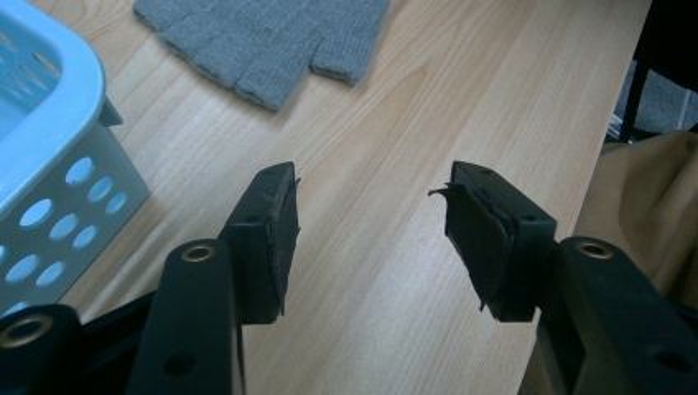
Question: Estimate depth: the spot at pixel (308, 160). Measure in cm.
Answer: 17.5 centimeters.

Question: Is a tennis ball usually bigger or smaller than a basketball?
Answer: A tennis ball is much smaller than a basketball.

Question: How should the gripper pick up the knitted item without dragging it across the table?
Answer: Pinch a fold of the soft fabric gently between the jaws and lift it straight up.

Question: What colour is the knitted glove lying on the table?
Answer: The knitted glove is grey.

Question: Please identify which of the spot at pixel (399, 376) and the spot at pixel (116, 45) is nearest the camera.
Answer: The spot at pixel (399, 376).

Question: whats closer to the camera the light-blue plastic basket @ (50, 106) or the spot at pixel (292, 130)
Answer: The light-blue plastic basket @ (50, 106).

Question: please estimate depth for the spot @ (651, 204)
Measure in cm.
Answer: 21.9 centimeters.

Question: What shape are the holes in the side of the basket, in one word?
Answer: Oval

